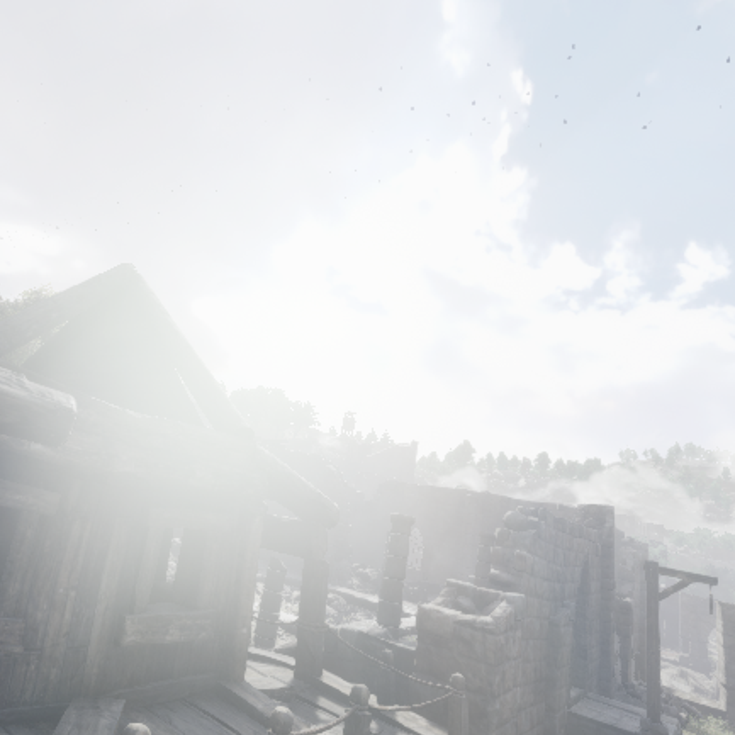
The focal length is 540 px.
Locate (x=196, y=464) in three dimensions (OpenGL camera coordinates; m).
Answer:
(-2.17, -1.20, -6.75)

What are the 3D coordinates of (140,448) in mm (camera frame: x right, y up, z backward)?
(-2626, -926, -6092)

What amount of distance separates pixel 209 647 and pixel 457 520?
3503cm

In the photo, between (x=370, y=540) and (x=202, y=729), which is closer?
(x=202, y=729)

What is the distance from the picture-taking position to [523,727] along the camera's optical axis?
467 inches

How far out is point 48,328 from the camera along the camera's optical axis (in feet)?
26.4

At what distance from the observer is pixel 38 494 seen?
5103mm

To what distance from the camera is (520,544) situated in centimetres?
1269

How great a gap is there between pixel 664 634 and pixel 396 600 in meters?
67.3

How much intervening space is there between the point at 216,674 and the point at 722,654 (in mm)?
33408

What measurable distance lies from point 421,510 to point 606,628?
21102mm

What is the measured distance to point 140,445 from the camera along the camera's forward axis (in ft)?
20.1

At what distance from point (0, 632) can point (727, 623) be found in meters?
35.8

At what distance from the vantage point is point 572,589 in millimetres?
16798

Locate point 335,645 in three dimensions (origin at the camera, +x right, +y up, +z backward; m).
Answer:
(-0.68, -5.25, -10.81)

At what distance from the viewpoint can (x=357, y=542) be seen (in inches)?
1700

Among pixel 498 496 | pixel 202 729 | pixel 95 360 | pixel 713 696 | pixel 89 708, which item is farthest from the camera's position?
pixel 713 696

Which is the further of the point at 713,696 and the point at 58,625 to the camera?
the point at 713,696

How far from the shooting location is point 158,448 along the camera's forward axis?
6.35m

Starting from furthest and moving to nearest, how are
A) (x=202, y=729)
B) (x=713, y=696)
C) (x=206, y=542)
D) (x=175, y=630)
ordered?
(x=713, y=696), (x=206, y=542), (x=175, y=630), (x=202, y=729)

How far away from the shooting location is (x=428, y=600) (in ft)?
108

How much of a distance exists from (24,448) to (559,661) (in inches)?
512

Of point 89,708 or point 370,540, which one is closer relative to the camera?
point 89,708
